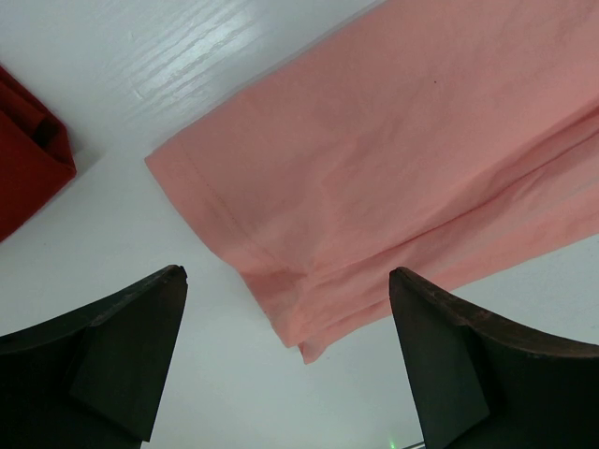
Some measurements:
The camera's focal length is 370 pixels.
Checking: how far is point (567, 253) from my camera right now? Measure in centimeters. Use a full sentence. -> Point (567, 253) has a depth from the camera of 25.3 centimeters.
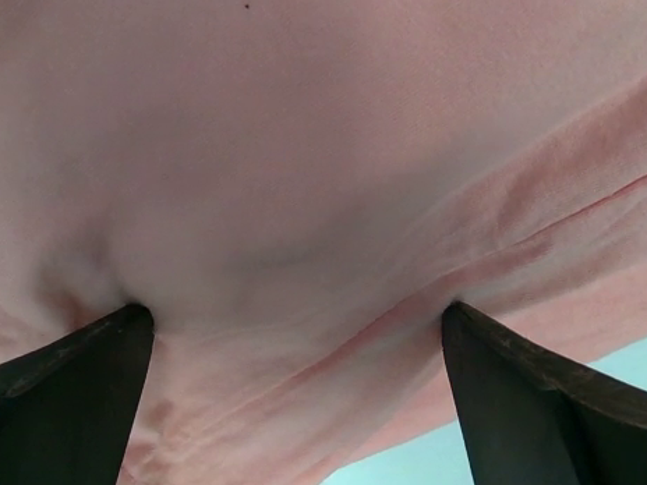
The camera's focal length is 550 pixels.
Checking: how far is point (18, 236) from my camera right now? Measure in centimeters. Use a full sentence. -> Point (18, 236) has a depth from the camera of 11.5 centimeters.
